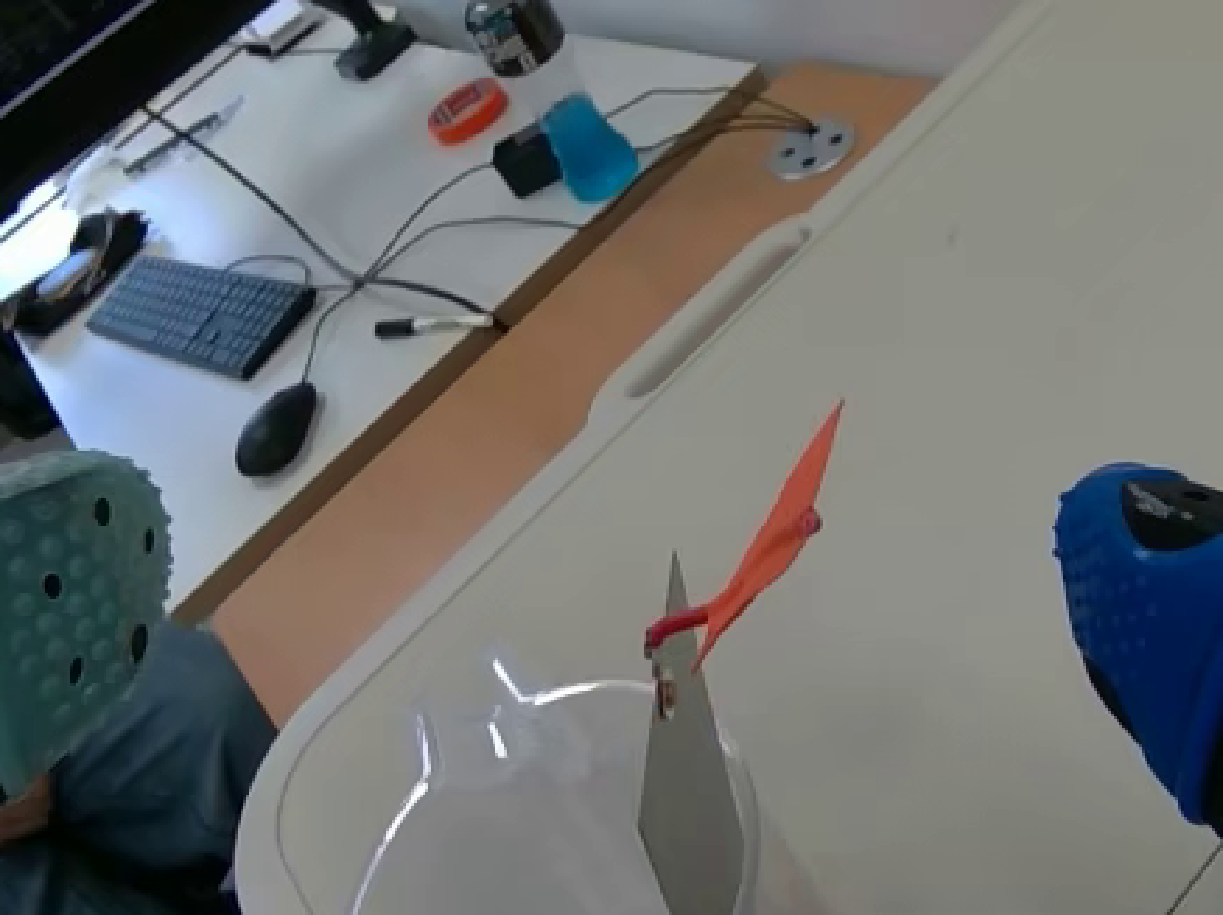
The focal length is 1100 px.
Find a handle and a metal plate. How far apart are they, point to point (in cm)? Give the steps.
Handle: at (768, 256), depth ≈ 47.3 cm
Metal plate: at (799, 158), depth ≈ 89.1 cm
Difference in the image plane ≈ 17.0 cm
Depth difference = 89.1 - 47.3 = 41.8 cm
Total distance = √(difference in the image plane² + depth difference²) = √(17.0² + 41.8²) = 45.1 cm
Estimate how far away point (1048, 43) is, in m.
0.464
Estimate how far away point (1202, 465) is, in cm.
31.0
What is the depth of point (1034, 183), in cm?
41.3
